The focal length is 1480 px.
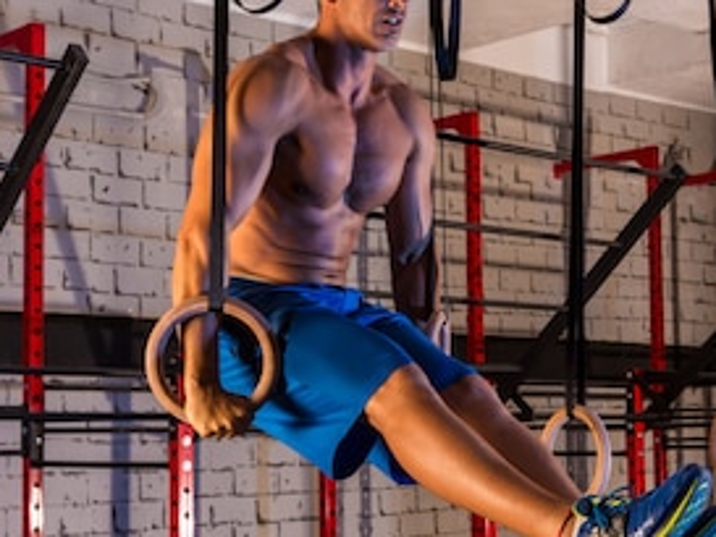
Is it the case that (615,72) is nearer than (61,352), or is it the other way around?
(61,352)

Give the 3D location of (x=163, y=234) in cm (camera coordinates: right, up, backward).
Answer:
(-74, 13, -563)

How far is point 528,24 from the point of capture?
617cm

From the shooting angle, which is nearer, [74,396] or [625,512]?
[625,512]

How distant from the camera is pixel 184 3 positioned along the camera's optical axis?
5837 mm

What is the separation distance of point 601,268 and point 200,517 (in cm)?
179

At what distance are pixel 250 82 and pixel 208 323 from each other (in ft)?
1.97

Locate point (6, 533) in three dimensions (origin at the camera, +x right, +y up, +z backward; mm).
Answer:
(-1209, -913, -5095)

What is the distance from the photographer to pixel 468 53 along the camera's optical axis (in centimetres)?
672

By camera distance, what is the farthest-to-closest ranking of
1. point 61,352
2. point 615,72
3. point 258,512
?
point 615,72
point 258,512
point 61,352

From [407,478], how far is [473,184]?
10.5ft

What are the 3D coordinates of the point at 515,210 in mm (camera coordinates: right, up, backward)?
(741, 271, -6936)

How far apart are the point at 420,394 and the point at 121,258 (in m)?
3.40

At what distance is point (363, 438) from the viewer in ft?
7.91

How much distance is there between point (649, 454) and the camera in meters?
7.82

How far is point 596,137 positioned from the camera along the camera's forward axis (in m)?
7.37

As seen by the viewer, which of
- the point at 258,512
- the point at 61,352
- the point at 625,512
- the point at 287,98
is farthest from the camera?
the point at 258,512

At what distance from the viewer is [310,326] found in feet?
7.93

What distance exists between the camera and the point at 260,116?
257 cm

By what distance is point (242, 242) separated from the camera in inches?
106

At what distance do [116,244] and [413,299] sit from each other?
102 inches

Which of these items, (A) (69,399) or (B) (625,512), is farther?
(A) (69,399)

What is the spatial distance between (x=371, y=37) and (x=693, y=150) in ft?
18.2
